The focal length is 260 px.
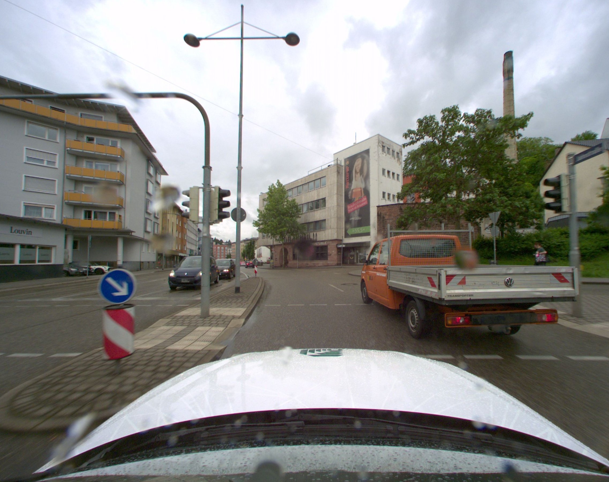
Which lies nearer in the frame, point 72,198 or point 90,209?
point 72,198

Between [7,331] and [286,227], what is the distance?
34.5m

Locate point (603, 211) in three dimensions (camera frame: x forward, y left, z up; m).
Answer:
(17.66, -21.54, 2.08)

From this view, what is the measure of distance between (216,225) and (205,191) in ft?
2.92

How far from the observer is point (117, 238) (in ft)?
103

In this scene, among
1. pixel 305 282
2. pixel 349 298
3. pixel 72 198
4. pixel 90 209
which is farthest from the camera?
pixel 90 209

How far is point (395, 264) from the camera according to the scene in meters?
5.21

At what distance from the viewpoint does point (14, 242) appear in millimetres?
18163

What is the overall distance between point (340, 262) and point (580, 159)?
33.1m

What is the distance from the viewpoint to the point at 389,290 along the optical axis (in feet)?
18.2

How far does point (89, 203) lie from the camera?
29.6m

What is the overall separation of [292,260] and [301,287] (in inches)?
1337

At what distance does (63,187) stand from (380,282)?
37.1 metres

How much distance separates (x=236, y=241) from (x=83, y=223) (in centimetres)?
2824

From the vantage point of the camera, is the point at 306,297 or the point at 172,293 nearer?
the point at 172,293

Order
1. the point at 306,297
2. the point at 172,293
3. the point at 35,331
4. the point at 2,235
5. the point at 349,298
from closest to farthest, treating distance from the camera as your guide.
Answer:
1. the point at 172,293
2. the point at 35,331
3. the point at 349,298
4. the point at 306,297
5. the point at 2,235

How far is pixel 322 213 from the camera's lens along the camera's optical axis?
40.3 m

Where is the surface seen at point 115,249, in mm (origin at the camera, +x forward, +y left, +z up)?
(34579, 23973, -1171)

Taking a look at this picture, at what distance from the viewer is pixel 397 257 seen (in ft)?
17.6

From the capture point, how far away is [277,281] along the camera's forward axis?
17.1 meters

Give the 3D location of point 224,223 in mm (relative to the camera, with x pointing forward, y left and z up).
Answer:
(6679, 2001, 430)

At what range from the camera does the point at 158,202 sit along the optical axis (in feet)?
143
